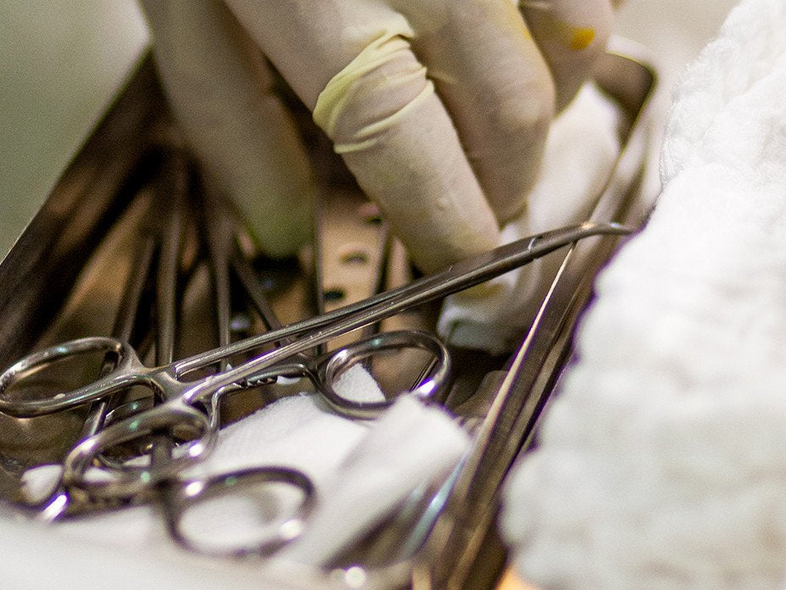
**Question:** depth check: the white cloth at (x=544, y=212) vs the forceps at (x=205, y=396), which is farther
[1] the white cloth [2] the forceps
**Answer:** [1] the white cloth

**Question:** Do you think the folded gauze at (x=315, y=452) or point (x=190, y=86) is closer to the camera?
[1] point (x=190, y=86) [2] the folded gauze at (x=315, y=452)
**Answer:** [2] the folded gauze at (x=315, y=452)

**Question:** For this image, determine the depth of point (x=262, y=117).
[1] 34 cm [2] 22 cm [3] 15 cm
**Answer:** [1] 34 cm

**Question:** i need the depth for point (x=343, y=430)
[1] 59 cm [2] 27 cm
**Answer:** [2] 27 cm

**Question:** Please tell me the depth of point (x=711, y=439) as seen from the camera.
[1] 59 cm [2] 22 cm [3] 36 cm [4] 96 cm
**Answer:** [2] 22 cm

